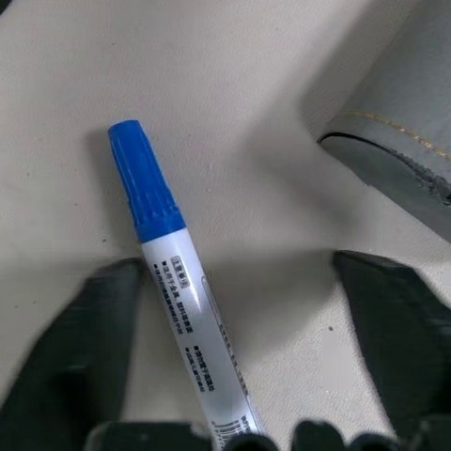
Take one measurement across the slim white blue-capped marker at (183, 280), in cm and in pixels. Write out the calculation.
Actual size ≈ 1.3 cm
Endpoints: (159, 290), (204, 273)
Size in pixels = √((204 − 159)² + (290 − 273)²) = 48 px
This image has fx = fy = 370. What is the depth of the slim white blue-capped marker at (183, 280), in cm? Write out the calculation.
Distance = focal length × actual size / size in pixels = 370 × 1.3 / 48 = 10.0 cm
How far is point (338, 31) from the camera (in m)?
0.109
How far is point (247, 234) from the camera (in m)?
0.109
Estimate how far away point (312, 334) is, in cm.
10.8
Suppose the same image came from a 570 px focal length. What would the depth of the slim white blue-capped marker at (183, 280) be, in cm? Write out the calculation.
Distance = focal length × actual size / size in pixels = 570 × 1.3 / 48 = 15.4 cm
